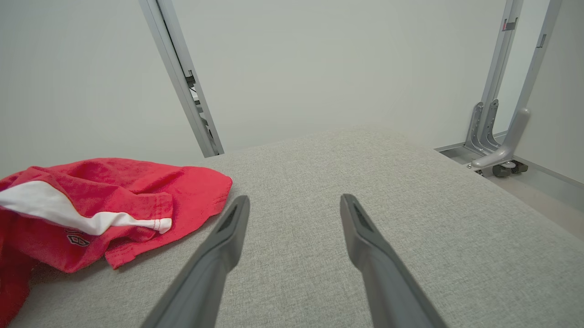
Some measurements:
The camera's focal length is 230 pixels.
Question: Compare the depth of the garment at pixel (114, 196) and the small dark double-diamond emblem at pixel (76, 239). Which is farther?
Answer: garment

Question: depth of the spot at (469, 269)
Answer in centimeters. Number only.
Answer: 16.5

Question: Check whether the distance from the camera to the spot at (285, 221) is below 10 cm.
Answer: no

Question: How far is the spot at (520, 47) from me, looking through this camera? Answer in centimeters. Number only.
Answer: 72.6

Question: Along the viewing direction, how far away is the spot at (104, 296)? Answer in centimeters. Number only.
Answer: 19.6

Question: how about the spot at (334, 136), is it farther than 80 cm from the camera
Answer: no

